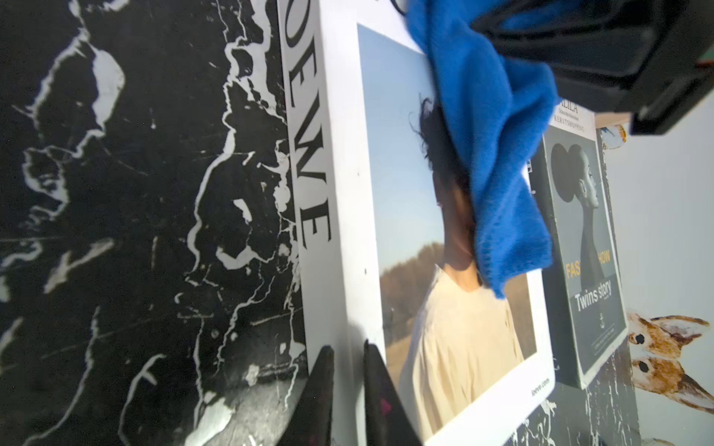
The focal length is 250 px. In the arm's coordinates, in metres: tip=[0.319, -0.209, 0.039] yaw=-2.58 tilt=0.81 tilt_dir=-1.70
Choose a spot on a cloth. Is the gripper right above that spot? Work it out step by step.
Cloth: at (490, 154)
Where the gripper would land: (351, 359)
Error right in the picture ≈ 0.074 m
Error up in the picture ≈ 0.086 m
Picture right, in the arm's axes = (cos(yaw), sin(yaw)) = (cos(-2.58), sin(-2.58)) = (-0.846, -0.533)
Picture up, in the arm's axes = (-sin(yaw), cos(yaw)) = (0.533, -0.846)
Move = error right × picture right + error up × picture up = 0.074 × (-0.846, -0.533) + 0.086 × (0.533, -0.846) = (-0.017, -0.112) m
Target = tip + move = (0.319, -0.209) + (-0.017, -0.112) = (0.302, -0.321) m
Distance to move = √((-0.017)² + (-0.112)²) = 0.113 m
Lined up (within 0.02 m)? 0.113 ≥ 0.02, so no
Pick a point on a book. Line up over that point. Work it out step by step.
Book: at (456, 347)
Where the gripper would land: (351, 359)
Error right in the picture ≈ 0.067 m
Error up in the picture ≈ -0.009 m (measured in the arm's xy plane; from this camera angle, the point appears above the landing spot)
Picture right, in the arm's axes = (cos(yaw), sin(yaw)) = (cos(-2.58), sin(-2.58)) = (-0.846, -0.533)
Picture up, in the arm's axes = (-sin(yaw), cos(yaw)) = (0.533, -0.846)
Move = error right × picture right + error up × picture up = 0.067 × (-0.846, -0.533) + (-0.009) × (0.533, -0.846) = (-0.061, -0.028) m
Target = tip + move = (0.319, -0.209) + (-0.061, -0.028) = (0.258, -0.237) m
Distance to move = √((-0.061)² + (-0.028)²) = 0.067 m
Lined up before moving (within 0.02 m)? 0.067 ≥ 0.02, so no
